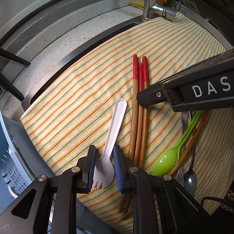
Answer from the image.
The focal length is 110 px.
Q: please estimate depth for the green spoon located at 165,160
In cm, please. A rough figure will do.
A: 11 cm.
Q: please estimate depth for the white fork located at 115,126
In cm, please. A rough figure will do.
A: 13 cm.
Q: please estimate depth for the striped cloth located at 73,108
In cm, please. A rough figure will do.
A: 13 cm.
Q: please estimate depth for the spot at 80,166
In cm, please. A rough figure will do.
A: 8 cm.
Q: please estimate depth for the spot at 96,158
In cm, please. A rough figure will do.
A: 12 cm.
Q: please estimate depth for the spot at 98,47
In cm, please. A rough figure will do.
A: 15 cm.
